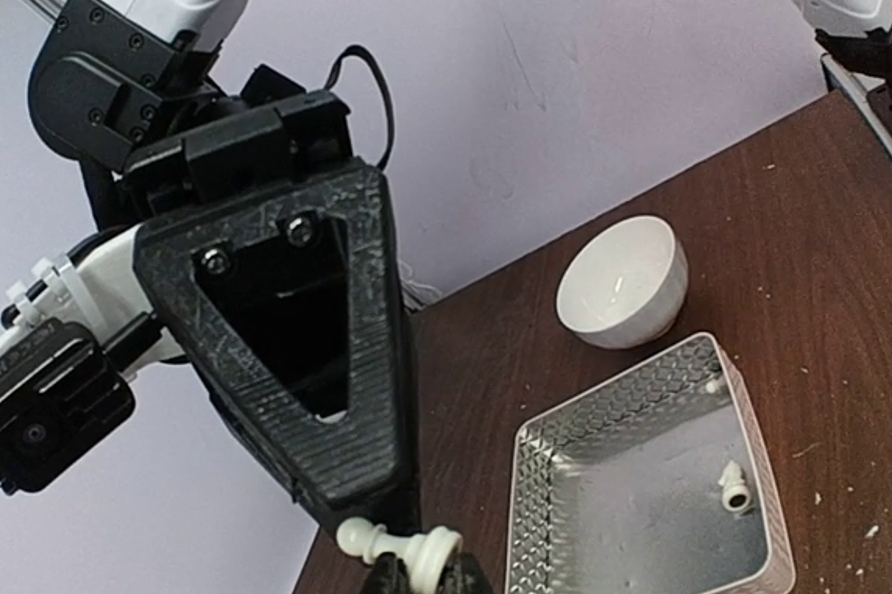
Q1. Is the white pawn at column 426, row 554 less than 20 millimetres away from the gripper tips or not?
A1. yes

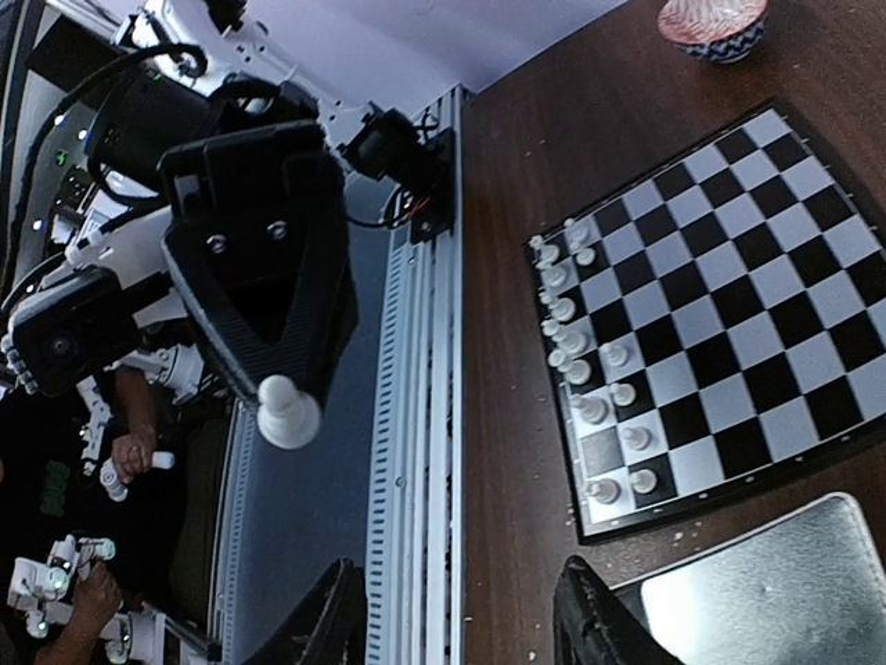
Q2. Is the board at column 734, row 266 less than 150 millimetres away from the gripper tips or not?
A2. no

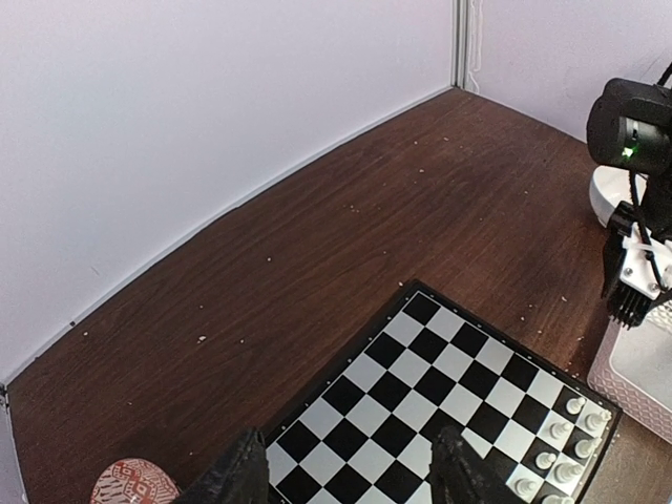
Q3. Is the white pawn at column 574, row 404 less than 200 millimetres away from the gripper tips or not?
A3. no

